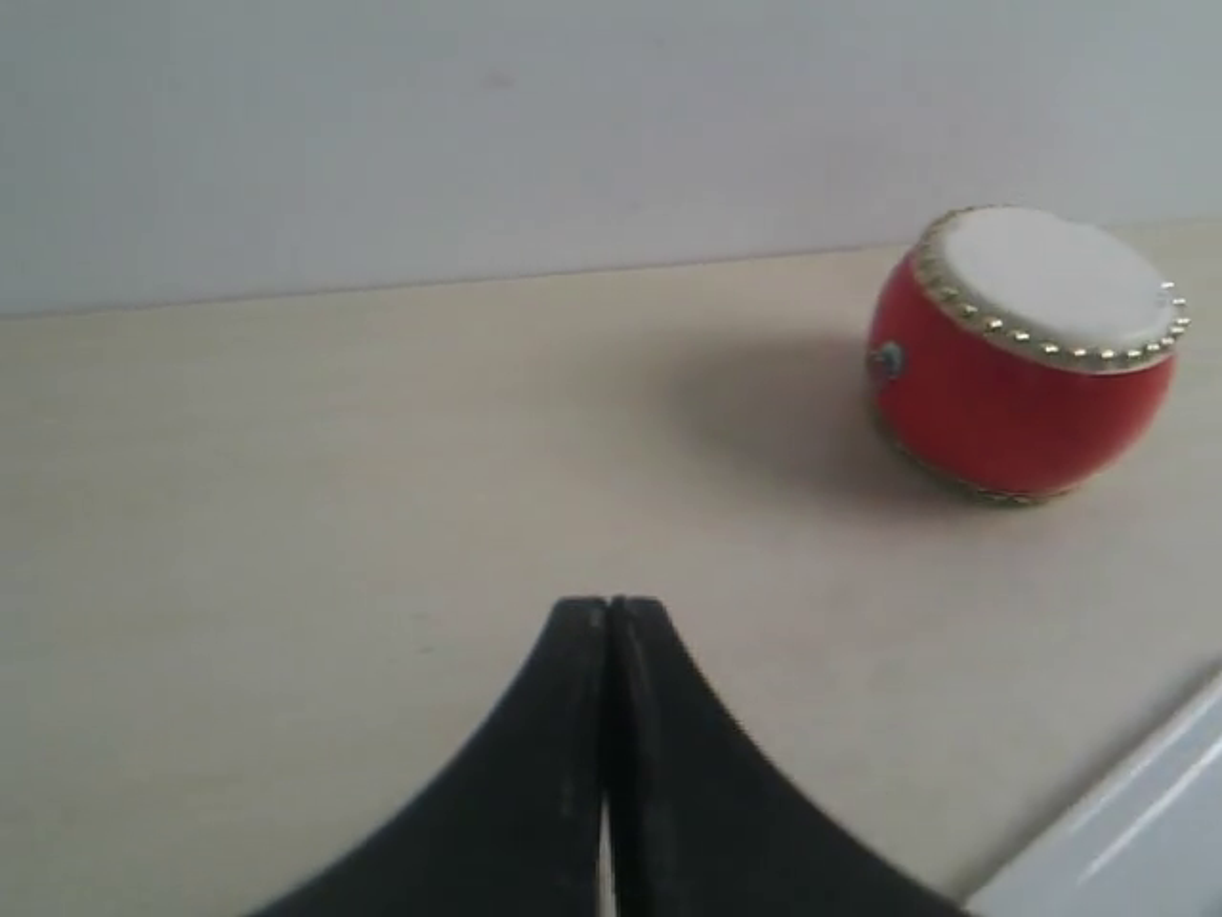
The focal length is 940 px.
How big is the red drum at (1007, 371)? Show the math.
Physical size: about 14.8 cm
Edges: (952, 479), (1083, 226)
Apparent size = sqrt((1083 - 952)^2 + (479 - 226)^2) = 285 px
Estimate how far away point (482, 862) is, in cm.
6.4
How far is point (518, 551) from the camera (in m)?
0.45
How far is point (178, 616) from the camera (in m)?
0.41
